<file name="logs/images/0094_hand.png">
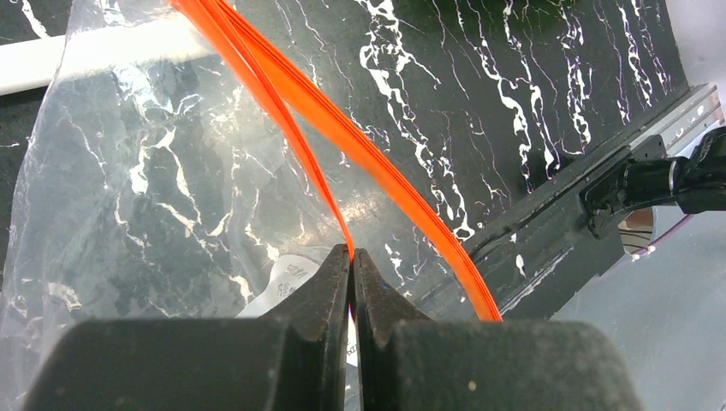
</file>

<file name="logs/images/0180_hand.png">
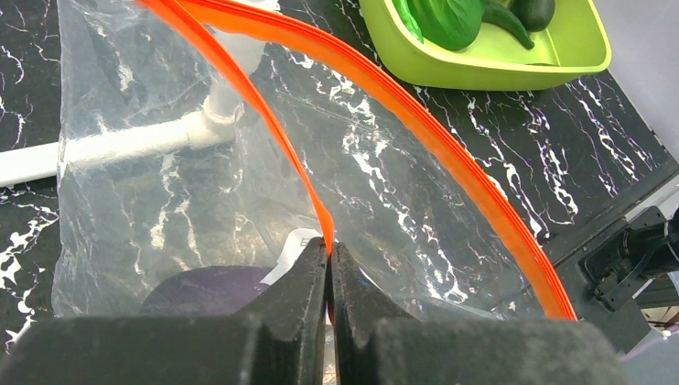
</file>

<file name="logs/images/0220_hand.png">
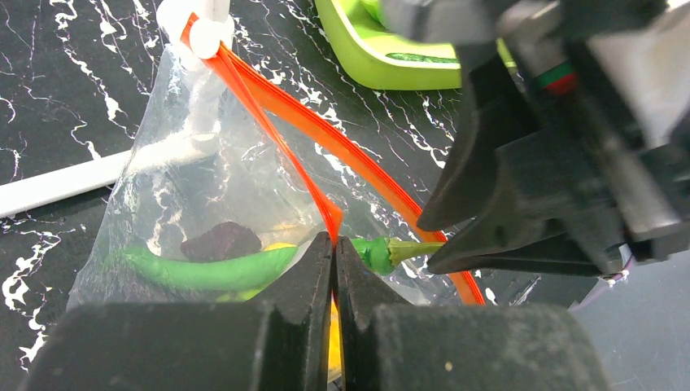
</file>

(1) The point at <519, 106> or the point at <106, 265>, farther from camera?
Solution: the point at <106, 265>
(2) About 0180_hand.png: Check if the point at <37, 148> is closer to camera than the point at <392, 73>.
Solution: yes
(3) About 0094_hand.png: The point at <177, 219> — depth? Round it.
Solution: roughly 0.27 meters
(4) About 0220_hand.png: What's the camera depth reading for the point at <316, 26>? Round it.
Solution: roughly 0.52 meters
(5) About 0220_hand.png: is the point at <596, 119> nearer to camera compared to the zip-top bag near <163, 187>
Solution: yes
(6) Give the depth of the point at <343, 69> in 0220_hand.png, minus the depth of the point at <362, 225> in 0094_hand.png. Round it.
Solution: 0.15 meters
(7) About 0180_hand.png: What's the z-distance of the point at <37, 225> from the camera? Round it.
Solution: roughly 0.31 meters
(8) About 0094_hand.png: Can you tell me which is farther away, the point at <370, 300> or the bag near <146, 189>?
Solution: the bag near <146, 189>
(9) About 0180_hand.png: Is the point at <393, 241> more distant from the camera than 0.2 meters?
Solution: yes
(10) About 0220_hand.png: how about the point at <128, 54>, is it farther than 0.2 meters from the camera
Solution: yes
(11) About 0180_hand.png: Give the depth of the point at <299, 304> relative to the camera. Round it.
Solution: roughly 0.08 meters
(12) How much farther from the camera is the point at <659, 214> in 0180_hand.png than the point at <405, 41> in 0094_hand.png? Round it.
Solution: 0.22 meters
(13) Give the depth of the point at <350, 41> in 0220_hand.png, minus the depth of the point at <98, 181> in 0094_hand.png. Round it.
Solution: 0.18 meters
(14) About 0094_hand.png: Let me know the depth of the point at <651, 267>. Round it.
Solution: roughly 0.54 meters
